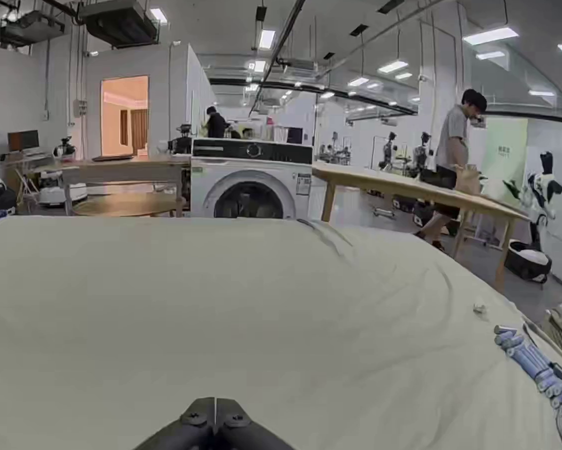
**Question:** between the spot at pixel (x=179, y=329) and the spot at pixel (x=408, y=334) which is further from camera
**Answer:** The spot at pixel (x=408, y=334).

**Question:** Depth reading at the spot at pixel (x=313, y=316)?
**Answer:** 43 cm.

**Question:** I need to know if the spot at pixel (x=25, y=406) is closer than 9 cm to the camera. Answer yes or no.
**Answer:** No.

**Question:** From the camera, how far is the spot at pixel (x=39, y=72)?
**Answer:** 396 cm.

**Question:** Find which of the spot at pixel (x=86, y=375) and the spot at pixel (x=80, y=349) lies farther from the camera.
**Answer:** The spot at pixel (x=80, y=349).

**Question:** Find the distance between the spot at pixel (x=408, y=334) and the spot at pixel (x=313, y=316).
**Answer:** 16 cm.

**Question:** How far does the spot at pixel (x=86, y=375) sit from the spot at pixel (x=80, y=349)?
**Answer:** 5 cm.

